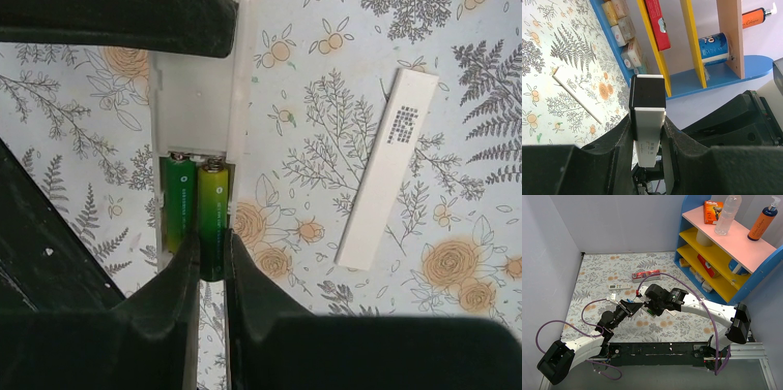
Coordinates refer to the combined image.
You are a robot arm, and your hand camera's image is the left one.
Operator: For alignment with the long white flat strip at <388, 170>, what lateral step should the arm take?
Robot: 12.4 centimetres to the right or so.
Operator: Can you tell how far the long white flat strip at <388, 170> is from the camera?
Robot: I'd estimate 29.1 centimetres.
